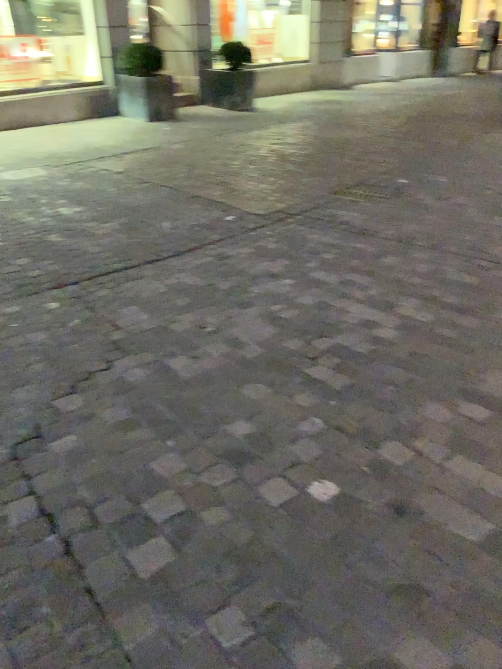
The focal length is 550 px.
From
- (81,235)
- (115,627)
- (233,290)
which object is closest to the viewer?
(115,627)

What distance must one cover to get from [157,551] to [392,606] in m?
0.62

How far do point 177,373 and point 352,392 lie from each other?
727 millimetres

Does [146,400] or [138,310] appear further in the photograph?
[138,310]

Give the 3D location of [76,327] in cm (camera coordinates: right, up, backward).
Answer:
(-85, 0, -272)

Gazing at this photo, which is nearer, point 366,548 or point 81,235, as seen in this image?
point 366,548

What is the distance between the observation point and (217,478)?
1.76 metres

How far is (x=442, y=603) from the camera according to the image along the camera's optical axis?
1356 mm

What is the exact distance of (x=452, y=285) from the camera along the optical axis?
10.2ft

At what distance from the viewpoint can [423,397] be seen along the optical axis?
2.13m

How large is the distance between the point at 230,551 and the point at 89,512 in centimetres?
45

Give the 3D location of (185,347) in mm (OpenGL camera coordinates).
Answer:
(-293, -93, -2529)

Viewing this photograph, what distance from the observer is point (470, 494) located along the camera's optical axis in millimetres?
1684

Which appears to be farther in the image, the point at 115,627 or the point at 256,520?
the point at 256,520

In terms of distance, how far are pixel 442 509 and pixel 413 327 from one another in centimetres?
117

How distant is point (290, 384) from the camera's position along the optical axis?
2238 mm

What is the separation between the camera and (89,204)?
14.9 feet

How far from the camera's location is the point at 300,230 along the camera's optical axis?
4023mm

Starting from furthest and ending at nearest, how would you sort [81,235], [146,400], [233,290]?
[81,235]
[233,290]
[146,400]

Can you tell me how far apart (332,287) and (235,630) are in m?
2.08

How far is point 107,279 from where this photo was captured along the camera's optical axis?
3.24 m

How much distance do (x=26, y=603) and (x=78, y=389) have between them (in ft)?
3.14

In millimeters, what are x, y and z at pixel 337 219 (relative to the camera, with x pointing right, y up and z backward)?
(667, 823, -4234)
